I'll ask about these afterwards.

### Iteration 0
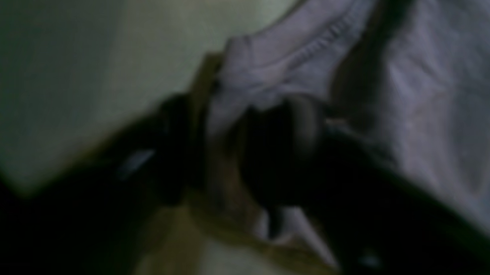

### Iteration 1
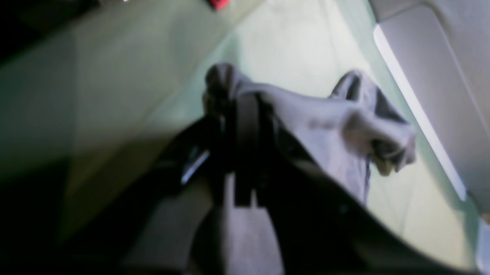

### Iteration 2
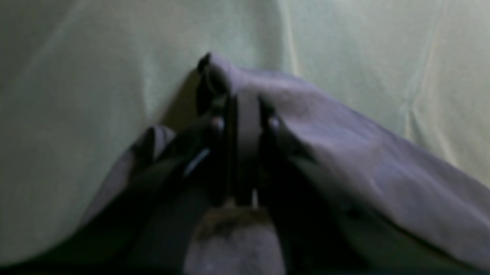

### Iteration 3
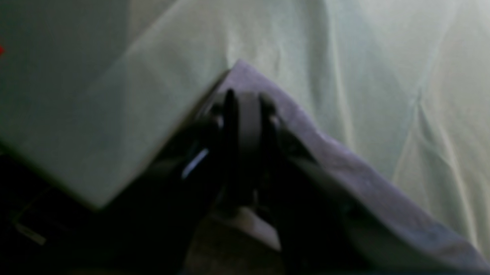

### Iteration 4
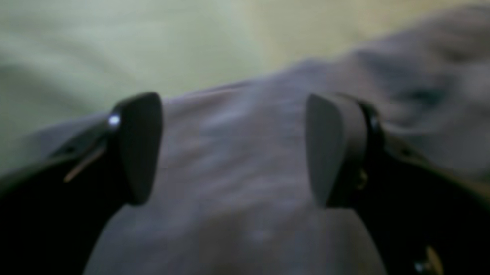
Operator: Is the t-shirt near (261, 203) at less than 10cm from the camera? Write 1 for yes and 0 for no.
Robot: 0
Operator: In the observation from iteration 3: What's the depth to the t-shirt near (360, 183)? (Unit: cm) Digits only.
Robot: 24.2
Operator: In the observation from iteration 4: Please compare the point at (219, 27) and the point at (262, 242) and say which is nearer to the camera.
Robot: point at (262, 242)
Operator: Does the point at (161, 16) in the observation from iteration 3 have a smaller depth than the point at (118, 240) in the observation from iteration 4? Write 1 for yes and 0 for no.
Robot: 0
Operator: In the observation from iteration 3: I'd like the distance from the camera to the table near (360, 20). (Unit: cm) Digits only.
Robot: 27.4
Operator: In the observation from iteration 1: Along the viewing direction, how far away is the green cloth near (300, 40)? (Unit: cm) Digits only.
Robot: 44.4
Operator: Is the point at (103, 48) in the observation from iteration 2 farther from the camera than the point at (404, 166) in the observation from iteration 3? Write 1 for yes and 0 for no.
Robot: 0
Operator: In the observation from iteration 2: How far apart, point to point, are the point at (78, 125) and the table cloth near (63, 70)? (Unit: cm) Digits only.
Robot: 3.4
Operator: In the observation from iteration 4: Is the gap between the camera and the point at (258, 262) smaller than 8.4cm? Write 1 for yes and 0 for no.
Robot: 0
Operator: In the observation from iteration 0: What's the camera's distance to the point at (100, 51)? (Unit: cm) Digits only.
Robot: 11.5
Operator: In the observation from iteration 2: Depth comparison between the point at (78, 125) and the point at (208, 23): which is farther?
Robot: point at (208, 23)
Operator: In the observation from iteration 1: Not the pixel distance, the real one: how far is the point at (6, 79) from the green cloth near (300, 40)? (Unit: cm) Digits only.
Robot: 38.8
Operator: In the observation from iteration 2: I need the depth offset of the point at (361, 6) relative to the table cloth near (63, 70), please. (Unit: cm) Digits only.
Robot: 6.5
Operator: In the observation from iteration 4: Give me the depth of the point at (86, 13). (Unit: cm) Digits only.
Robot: 21.3
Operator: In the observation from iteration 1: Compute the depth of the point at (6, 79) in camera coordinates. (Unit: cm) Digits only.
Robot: 20.5
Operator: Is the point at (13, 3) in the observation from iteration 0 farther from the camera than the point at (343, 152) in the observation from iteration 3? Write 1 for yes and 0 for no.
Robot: 0
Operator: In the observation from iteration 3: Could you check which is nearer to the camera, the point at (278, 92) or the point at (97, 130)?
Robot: point at (97, 130)
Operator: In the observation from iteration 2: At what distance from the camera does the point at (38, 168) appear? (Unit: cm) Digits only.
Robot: 14.3
